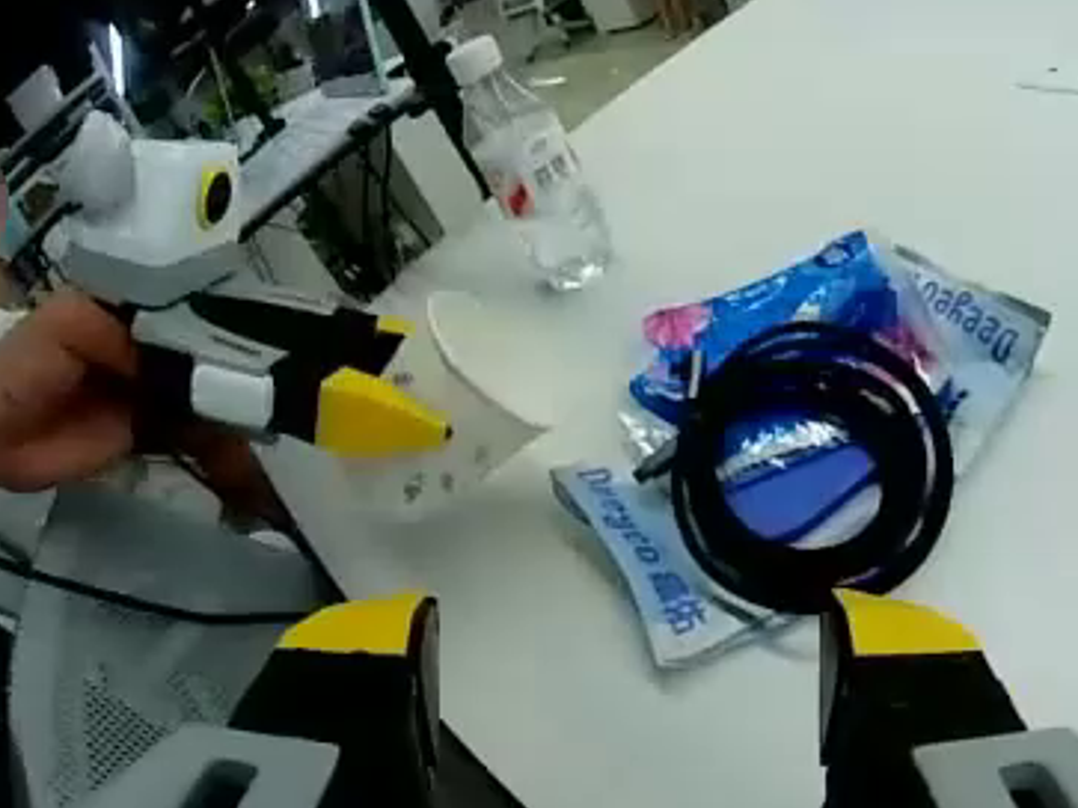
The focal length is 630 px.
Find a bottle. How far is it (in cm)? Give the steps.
Location: (518, 144)
Endpoints: (487, 182), (569, 141)
Size in pixels = √((569 - 487)² + (182 - 141)²) = 92 px
True size ≈ 5.7 cm
Depth = focal length × true size / size in pixels = 630 × 5.7 / 92 = 39.0 cm
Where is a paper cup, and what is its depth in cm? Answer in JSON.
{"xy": [467, 366], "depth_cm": 22.3}
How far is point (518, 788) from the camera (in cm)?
18.9
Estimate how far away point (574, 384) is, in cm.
35.9
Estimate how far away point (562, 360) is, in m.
0.38
